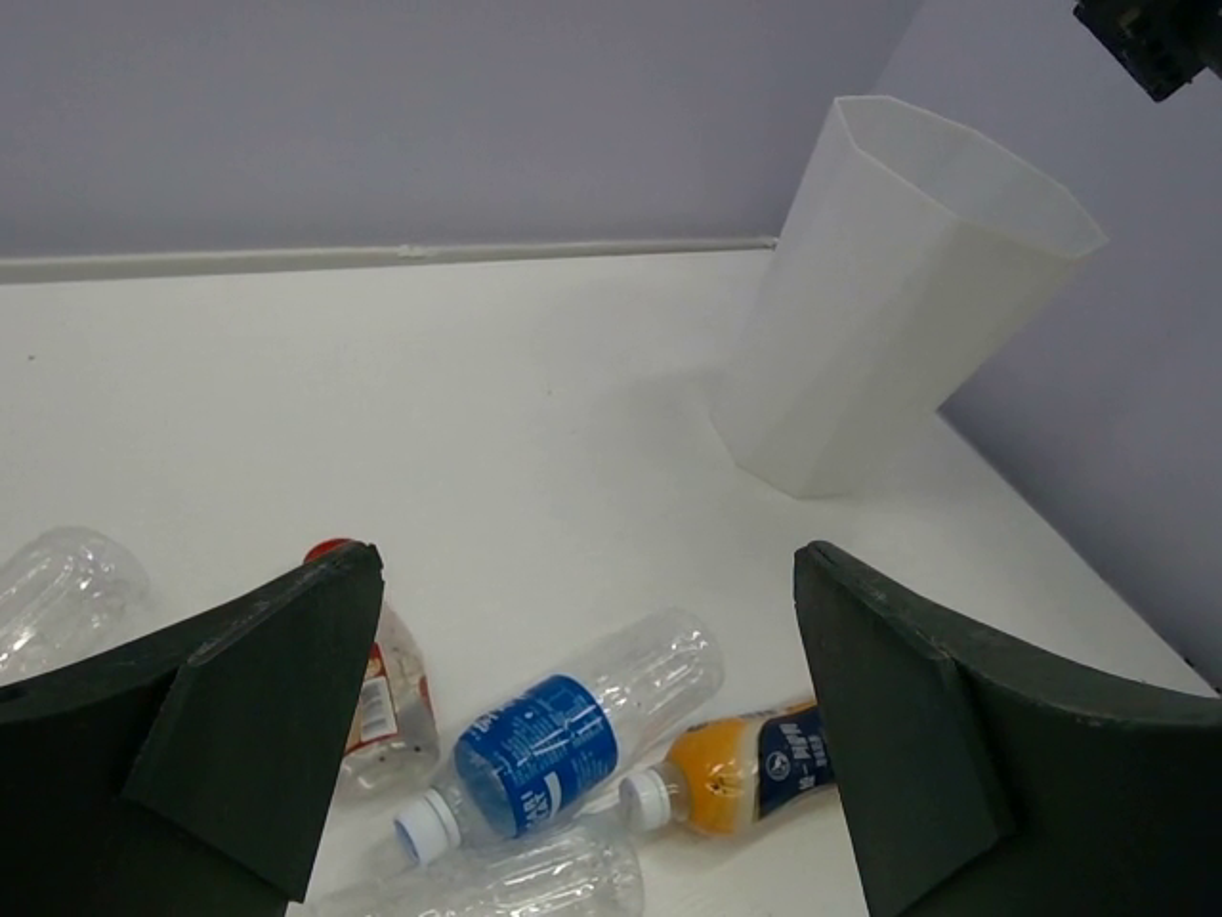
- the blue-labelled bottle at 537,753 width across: 62 mm
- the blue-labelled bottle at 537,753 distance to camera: 387 mm
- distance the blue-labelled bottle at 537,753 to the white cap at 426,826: 63 mm
